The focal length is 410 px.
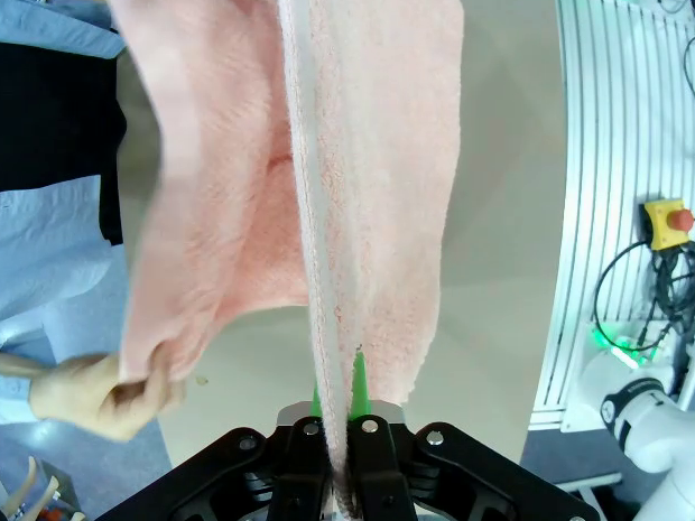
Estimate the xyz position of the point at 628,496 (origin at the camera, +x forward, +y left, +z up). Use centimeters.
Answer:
(147.2, -145.5, -120.7)

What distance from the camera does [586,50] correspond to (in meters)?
0.531

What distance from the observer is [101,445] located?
1.760 m

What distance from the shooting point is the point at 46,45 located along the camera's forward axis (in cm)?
32.7

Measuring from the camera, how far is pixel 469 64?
43.4 centimetres

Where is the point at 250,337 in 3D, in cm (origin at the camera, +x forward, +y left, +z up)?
(54.1, 13.3, -10.6)

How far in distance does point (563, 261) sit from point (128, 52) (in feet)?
2.469

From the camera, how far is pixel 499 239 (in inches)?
18.96

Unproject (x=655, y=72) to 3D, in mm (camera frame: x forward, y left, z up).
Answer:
(521, -553, 341)

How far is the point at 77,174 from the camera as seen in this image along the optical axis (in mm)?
434

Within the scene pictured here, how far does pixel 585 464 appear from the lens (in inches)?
63.51

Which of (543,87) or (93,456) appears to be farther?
(93,456)

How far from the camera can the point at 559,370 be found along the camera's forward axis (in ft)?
2.210

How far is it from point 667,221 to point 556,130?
0.301 metres

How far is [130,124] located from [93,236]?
161mm

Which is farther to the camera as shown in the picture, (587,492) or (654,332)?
(587,492)

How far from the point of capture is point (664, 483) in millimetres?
384

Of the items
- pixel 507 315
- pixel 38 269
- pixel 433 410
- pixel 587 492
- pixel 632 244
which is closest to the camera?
pixel 38 269

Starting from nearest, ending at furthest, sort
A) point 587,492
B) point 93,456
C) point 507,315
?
point 507,315 → point 587,492 → point 93,456

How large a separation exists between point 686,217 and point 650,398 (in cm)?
29.1

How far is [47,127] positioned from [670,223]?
2.957 feet

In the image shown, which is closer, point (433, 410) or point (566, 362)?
point (433, 410)

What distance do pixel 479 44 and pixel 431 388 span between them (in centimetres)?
45.5
